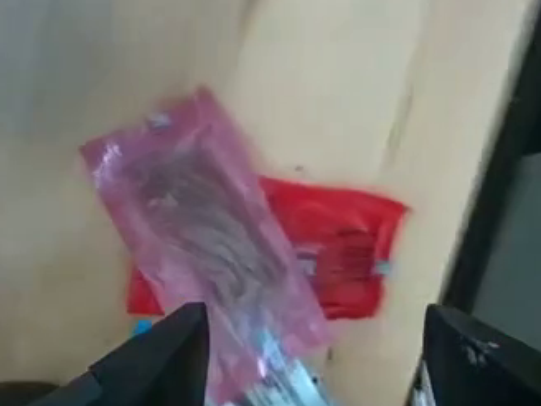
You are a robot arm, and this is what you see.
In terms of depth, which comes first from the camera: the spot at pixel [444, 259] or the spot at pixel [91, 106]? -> spot at pixel [91, 106]
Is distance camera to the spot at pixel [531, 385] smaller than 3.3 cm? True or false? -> false
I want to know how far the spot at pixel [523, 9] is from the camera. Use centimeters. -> 22.9
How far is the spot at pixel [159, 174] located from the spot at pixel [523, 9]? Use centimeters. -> 16.7
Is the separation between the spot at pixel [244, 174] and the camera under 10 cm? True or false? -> false
